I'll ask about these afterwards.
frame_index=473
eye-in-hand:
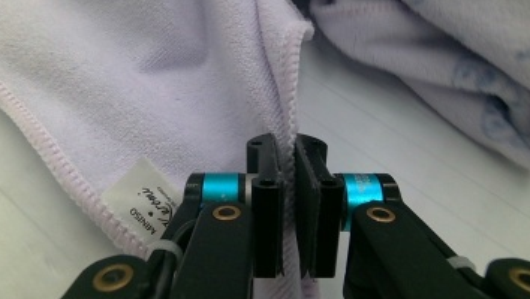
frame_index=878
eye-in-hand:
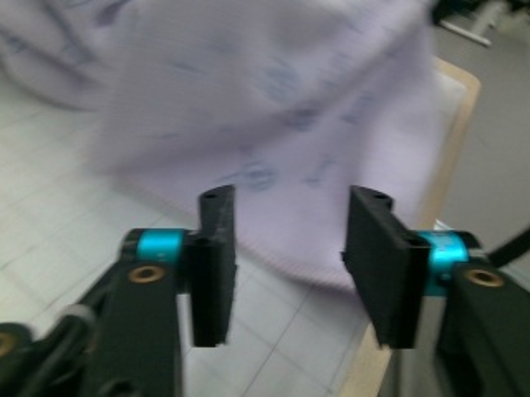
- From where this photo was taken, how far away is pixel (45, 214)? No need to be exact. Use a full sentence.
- Relative to the camera, pixel (45, 214) sits at a depth of 6 inches.
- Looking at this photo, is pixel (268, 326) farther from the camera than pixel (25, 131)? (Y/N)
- N
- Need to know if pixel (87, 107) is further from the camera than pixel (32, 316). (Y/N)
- Y
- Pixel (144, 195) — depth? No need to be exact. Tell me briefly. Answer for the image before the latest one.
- The range from the camera to pixel (144, 195) is 4 inches.
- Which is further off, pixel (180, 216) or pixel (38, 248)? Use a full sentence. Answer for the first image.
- Of pixel (180, 216) and pixel (38, 248), the more distant from the viewpoint is pixel (38, 248).
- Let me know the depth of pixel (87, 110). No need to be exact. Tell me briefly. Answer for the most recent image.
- The camera depth at pixel (87, 110) is 8 inches.
